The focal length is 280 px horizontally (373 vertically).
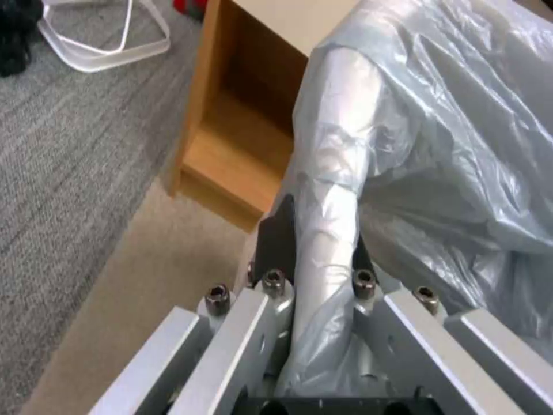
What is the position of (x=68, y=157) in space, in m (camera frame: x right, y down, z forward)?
(-0.321, -0.055, 0.435)

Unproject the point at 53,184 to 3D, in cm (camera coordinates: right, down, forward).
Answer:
(-32.2, -2.2, 40.6)

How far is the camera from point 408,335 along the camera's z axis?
7.6cm

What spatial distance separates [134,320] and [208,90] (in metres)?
0.271

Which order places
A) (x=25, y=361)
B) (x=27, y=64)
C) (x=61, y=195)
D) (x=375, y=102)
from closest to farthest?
1. (x=375, y=102)
2. (x=25, y=361)
3. (x=61, y=195)
4. (x=27, y=64)

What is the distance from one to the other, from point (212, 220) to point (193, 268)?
7.8cm

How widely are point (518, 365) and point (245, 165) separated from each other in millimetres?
459

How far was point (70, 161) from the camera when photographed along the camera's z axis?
17.08 inches

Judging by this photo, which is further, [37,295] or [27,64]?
[27,64]

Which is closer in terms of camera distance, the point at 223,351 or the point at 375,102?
the point at 223,351

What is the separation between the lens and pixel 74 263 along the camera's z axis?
1.224ft

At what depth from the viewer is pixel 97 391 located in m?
0.324

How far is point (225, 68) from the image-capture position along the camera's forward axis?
55.2cm

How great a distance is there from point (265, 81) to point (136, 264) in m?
0.420

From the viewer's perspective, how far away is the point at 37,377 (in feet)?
1.007

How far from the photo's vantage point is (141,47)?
609 millimetres

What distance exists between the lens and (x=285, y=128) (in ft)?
2.029

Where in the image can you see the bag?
(431,144)
